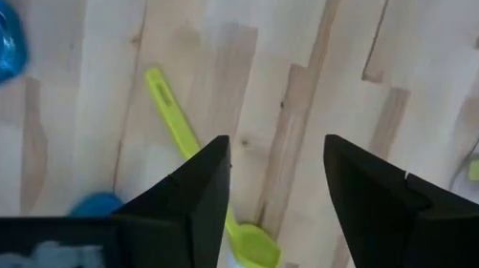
The left/right displacement of the brush seen at (184, 145) relative to the tool tip is 6.8 cm to the left.
The forward distance from the fingertips along the approach axis to the brush seen at (184, 145) is 12.3 cm.
